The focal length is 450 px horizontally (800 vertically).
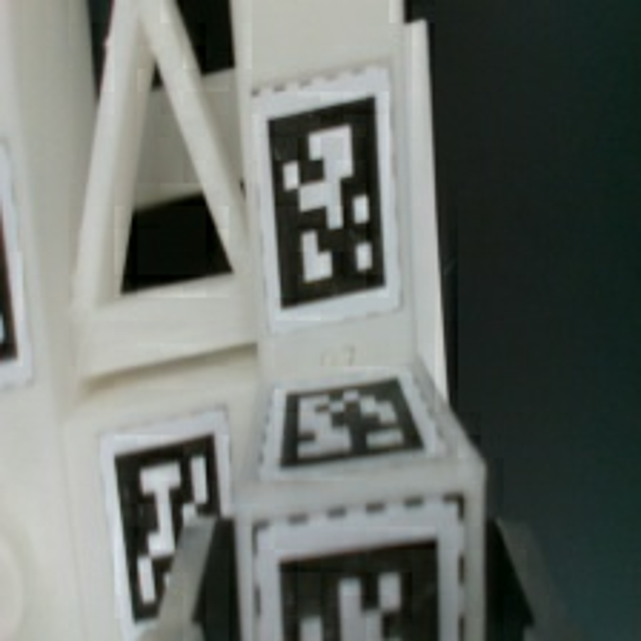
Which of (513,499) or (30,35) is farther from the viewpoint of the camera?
(513,499)

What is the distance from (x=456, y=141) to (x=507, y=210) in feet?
0.081

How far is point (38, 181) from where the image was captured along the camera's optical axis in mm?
91

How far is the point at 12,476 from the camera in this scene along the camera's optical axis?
0.300 ft

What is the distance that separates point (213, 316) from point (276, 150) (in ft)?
0.081

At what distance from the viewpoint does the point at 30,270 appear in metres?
0.090

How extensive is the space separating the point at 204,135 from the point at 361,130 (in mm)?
34

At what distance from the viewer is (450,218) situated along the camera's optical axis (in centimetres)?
17.3

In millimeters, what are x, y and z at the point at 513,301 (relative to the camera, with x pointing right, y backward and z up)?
(73, -176, 3)

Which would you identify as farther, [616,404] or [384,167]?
[616,404]

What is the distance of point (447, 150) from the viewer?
17.1 cm

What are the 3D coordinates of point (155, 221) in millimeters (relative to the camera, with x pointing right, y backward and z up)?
(-54, -145, 17)

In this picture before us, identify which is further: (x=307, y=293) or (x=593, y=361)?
(x=593, y=361)

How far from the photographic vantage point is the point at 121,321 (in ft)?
0.319

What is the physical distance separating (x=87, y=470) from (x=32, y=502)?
0.012m

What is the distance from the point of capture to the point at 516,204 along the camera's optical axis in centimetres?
17.3

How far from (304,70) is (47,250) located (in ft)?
0.185

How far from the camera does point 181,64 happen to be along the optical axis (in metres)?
0.097

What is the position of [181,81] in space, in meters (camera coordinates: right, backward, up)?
(-0.031, -0.097, 0.028)

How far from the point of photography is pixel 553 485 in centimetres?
18.2
